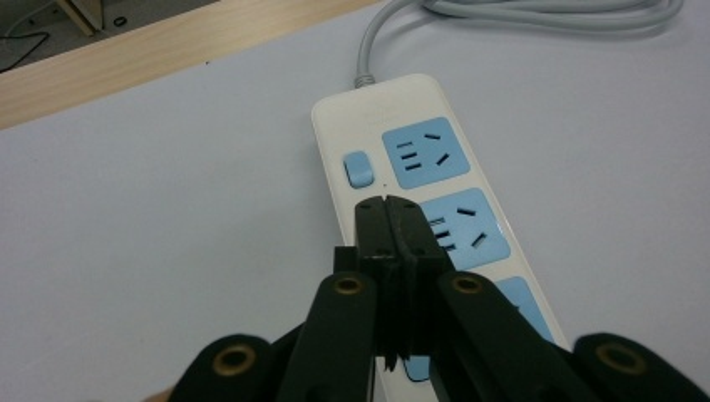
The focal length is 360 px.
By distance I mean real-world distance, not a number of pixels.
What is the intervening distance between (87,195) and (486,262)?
22.7 cm

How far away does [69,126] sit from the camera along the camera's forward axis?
244 mm

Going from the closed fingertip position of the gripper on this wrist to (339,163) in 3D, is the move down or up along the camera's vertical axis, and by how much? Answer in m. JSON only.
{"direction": "up", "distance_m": 0.026}

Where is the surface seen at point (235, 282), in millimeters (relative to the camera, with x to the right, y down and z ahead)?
(-61, 41, 185)

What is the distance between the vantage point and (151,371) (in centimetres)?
16.9

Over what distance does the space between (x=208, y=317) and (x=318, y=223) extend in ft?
0.23

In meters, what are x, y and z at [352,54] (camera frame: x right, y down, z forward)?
(-0.002, -0.101, 0.250)

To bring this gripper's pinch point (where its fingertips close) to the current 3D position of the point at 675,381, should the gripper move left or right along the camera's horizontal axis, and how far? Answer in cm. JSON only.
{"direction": "right", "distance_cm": 3.6}

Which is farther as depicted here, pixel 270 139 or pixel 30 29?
pixel 30 29

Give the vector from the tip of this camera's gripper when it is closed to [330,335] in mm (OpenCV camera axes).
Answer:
(-13, 14, -56)

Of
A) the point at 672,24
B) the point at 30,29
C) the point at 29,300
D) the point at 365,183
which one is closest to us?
the point at 365,183

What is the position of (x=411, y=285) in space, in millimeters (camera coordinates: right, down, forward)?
(12, 18, 77)

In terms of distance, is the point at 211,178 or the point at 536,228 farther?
the point at 211,178

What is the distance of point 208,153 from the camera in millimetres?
223

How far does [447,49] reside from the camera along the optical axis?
0.802ft

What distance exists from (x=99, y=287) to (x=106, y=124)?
0.374 ft

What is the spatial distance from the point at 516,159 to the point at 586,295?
7.7 centimetres

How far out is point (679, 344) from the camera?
156 millimetres

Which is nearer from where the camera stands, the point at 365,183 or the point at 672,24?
the point at 365,183

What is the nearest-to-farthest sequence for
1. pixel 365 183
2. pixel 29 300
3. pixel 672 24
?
pixel 365 183, pixel 29 300, pixel 672 24

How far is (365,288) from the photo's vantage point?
0.227 ft

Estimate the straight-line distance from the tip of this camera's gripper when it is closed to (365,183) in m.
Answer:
0.06

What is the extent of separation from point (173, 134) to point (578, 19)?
0.27 m

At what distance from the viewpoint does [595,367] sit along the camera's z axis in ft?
0.18

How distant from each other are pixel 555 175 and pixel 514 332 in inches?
6.48

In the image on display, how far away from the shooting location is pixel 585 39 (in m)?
0.24

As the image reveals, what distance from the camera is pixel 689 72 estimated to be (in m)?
0.22
